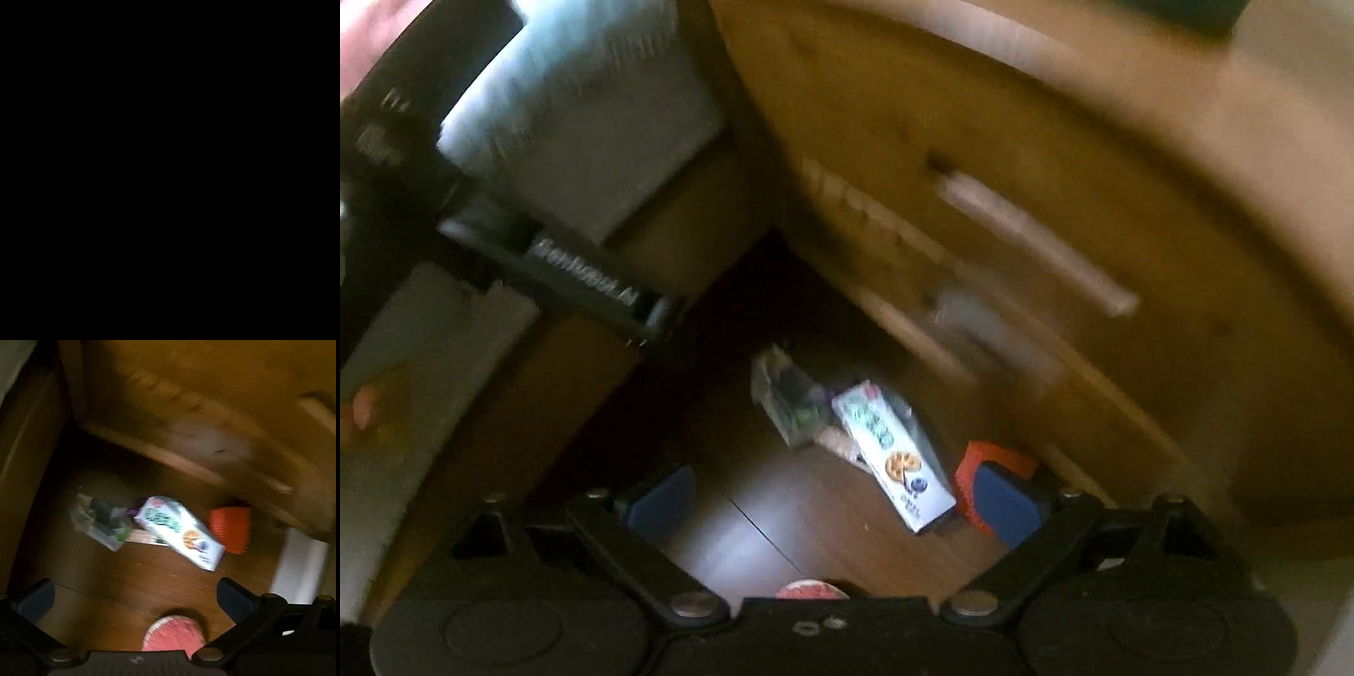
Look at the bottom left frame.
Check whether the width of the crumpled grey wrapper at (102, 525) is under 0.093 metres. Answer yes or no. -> yes
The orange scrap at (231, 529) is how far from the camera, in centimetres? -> ~48.1 centimetres
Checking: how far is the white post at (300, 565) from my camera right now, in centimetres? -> ~46.7 centimetres
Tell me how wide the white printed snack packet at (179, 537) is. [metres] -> ~0.070 metres
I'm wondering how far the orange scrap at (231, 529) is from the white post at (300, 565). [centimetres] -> ~19.1 centimetres
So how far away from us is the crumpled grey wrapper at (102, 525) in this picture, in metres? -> ~0.439 metres
